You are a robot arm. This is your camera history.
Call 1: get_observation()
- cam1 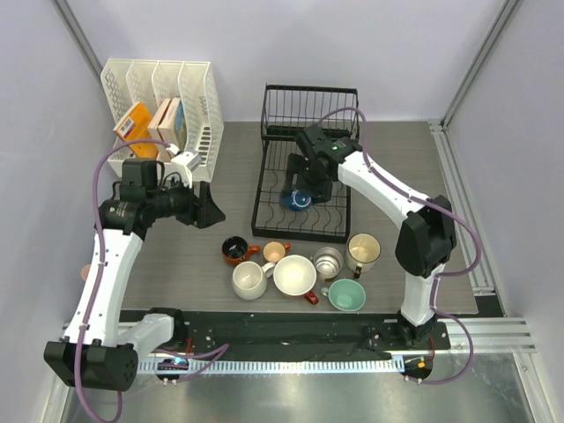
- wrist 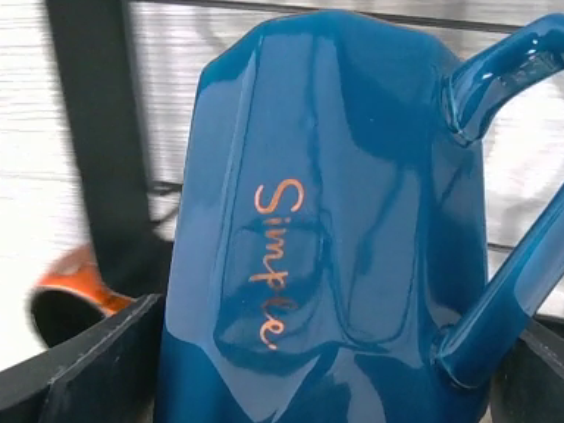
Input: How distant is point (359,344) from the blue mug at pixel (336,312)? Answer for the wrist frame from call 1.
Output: 0.7 cm.
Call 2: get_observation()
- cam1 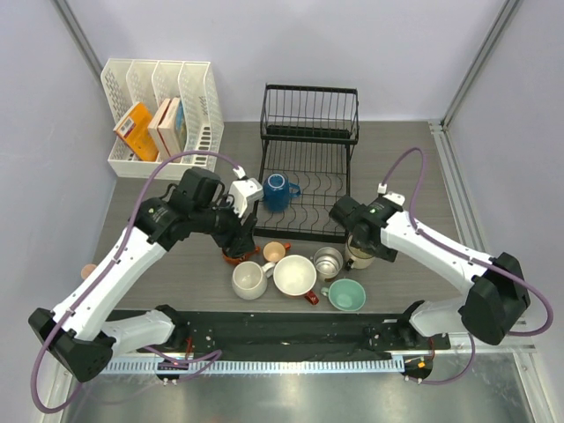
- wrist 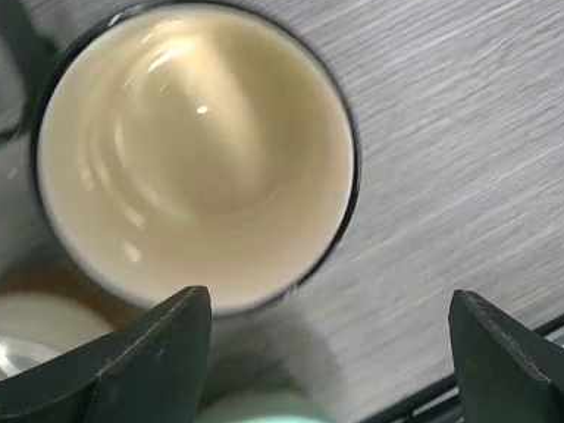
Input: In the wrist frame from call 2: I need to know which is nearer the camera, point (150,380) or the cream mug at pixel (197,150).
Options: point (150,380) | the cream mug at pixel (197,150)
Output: point (150,380)
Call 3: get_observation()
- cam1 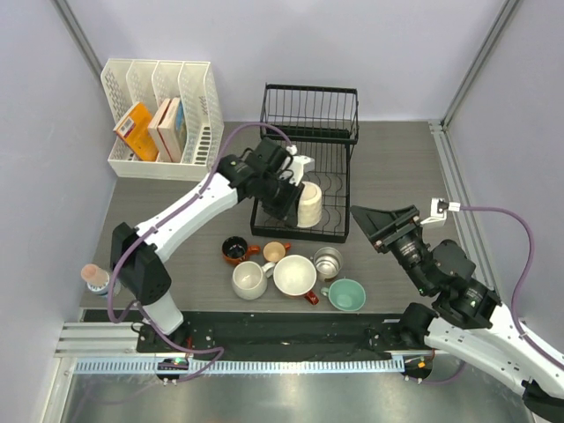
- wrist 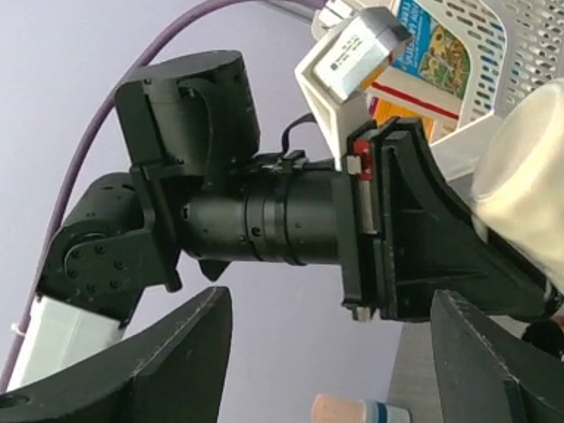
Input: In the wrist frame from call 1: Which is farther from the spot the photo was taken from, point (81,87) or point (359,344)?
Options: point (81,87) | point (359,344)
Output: point (81,87)
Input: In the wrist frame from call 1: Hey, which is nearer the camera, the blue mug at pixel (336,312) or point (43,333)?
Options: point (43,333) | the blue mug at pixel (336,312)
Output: the blue mug at pixel (336,312)
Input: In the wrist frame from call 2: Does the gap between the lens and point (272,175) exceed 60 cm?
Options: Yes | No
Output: No
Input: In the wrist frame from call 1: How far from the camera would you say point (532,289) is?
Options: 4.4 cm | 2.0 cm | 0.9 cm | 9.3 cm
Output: 9.3 cm
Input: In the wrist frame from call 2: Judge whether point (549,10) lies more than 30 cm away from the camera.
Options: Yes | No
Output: No
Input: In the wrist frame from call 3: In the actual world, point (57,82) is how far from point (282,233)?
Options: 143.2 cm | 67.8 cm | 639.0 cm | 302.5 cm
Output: 67.8 cm
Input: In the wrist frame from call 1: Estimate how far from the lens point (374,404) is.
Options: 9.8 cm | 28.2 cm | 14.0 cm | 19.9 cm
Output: 9.8 cm
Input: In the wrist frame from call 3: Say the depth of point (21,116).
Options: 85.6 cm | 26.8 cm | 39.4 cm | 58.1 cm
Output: 85.6 cm
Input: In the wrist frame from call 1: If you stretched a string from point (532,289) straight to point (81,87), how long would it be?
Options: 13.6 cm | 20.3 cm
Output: 20.3 cm
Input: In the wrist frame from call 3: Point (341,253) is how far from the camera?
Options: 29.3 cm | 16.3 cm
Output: 29.3 cm
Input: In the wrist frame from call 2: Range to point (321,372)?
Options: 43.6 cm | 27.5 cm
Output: 27.5 cm
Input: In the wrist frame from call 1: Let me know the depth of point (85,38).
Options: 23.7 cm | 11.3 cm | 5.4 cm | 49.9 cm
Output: 23.7 cm
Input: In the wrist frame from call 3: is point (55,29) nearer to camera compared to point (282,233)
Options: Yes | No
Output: No
